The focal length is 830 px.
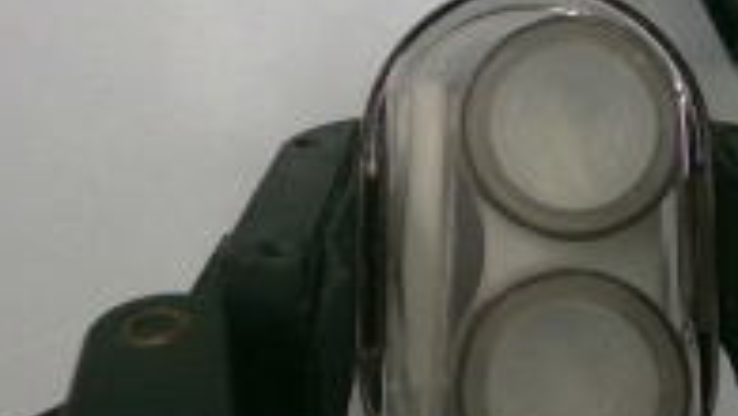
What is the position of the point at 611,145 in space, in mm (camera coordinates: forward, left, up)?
(80, -24, 6)

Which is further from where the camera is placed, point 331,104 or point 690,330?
point 331,104

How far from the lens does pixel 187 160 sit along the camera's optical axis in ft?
0.42

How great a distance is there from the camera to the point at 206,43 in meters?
0.13

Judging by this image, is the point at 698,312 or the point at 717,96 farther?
the point at 717,96

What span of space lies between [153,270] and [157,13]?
0.04 m

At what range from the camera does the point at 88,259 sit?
127mm

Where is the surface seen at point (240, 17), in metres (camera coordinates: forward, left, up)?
(0.128, 0.020, 0.030)

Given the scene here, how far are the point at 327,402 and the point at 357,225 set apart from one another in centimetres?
2.0

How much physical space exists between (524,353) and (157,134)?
7.3 cm

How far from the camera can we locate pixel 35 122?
0.429ft

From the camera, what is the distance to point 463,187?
8.3 centimetres

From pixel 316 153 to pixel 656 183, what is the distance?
35 mm

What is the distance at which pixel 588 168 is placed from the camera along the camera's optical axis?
80 mm

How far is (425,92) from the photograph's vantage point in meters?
0.09

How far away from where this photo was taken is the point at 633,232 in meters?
0.08

